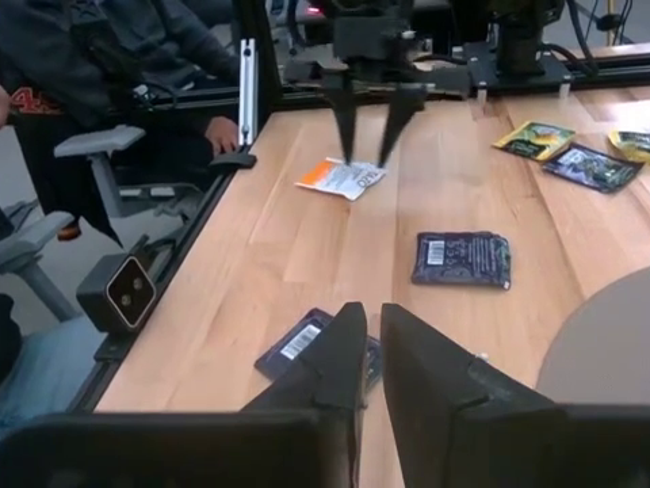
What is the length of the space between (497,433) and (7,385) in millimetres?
666

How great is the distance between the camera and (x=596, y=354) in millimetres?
275

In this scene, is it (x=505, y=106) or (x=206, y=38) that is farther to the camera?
(x=206, y=38)

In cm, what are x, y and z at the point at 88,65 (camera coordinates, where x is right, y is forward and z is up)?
(-39.2, 73.3, 29.6)

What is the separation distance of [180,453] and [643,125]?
0.62 metres

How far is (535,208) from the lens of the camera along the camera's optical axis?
403 mm

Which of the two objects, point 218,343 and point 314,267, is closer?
point 218,343

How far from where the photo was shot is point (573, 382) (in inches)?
10.35

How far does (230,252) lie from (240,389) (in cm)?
15.3

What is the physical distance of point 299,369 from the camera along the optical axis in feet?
0.23

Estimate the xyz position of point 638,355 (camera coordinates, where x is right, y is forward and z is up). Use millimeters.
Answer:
(198, 270, -70)

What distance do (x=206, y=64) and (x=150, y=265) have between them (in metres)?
0.51

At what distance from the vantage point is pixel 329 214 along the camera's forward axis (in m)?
0.44

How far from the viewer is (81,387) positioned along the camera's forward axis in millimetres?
314

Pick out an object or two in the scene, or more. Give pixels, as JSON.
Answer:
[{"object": "chair", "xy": [107, 143]}]

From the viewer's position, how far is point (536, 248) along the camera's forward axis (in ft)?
1.18

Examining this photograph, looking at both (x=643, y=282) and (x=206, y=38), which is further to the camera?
(x=206, y=38)

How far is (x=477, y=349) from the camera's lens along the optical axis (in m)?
0.29
